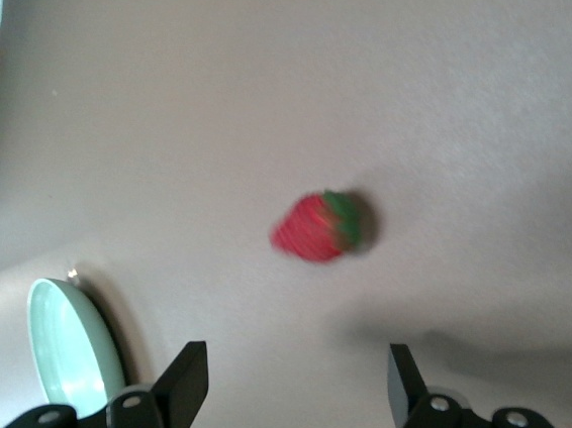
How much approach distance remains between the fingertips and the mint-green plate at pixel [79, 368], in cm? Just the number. 23
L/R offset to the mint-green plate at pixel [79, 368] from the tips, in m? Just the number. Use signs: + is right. -0.24
